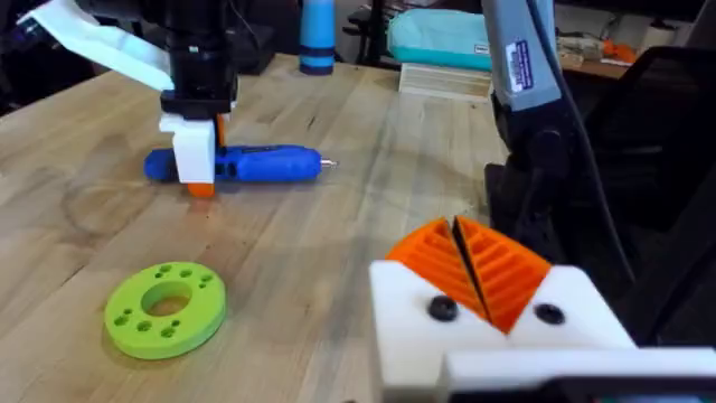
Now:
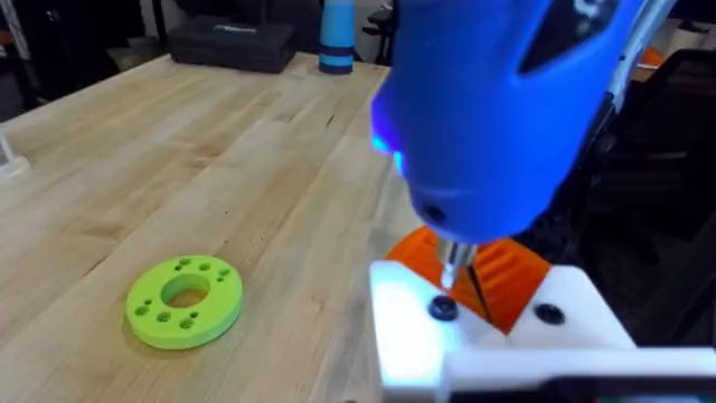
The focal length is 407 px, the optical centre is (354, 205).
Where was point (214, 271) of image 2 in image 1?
[195, 277]
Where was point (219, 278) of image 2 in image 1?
[201, 284]
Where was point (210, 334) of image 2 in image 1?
[193, 342]
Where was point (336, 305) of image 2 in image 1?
[321, 307]
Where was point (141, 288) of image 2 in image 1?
[120, 297]
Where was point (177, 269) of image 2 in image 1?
[157, 276]
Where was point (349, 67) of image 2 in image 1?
[330, 68]
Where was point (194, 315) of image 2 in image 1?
[175, 323]
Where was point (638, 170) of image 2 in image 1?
[615, 165]
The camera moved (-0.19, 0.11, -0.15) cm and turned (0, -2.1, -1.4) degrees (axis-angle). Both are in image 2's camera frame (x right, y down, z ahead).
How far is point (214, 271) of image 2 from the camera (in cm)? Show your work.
Match in image 1: (195, 277)
Lens distortion: small
Corrected for the turn = (195, 277) rotated by (0, 2.1, 1.4) degrees = (210, 272)
Shift in x = 210 - 214 = -4 px, too small to triangulate
Depth ≈ 35.2 cm
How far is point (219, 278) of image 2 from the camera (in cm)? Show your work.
Match in image 1: (201, 284)
Lens distortion: small
Corrected for the turn = (201, 284) rotated by (0, 2.1, 1.4) degrees = (216, 279)
Shift in x = 216 - 219 = -3 px, too small to triangulate
Depth ≈ 34.8 cm
